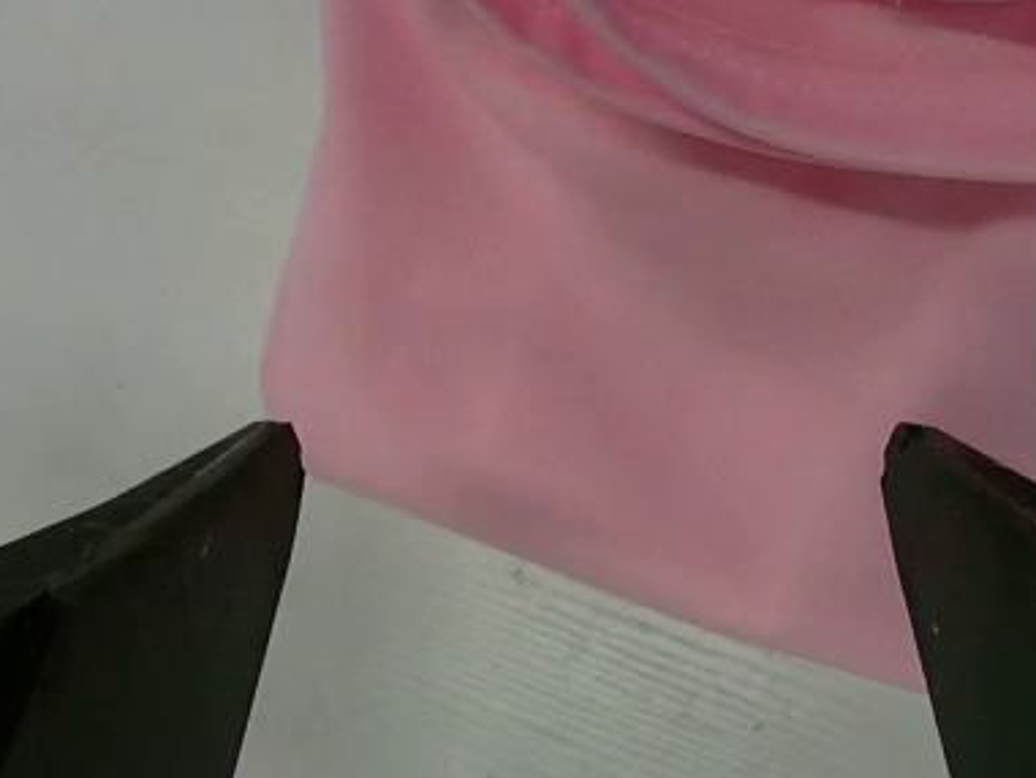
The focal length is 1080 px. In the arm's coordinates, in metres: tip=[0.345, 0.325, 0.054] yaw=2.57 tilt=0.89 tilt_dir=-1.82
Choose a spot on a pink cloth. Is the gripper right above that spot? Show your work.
Pink cloth: pixel (833, 28)
Spot straight below the gripper: (670, 414)
Error right in the image ≈ 0.031 m
Error up in the image ≈ 0.058 m
Image right, in the arm's axes = (cos(yaw), sin(yaw)) = (cos(2.57), sin(2.57)) = (-0.841, 0.541)
Image up, in the arm's axes = (-sin(yaw), cos(yaw)) = (-0.541, -0.841)
Move = error right · image right + error up · image up = 0.031 · (-0.841, 0.541) + 0.058 · (-0.541, -0.841) = (-0.057, -0.032) m
New position = tip + move = (0.345, 0.325) + (-0.057, -0.032) = (0.288, 0.293) m
Distance to move = √((-0.057)² + (-0.032)²) = 0.065 m
Lined up (within 0.02 m)? 0.065 ≥ 0.02, so no
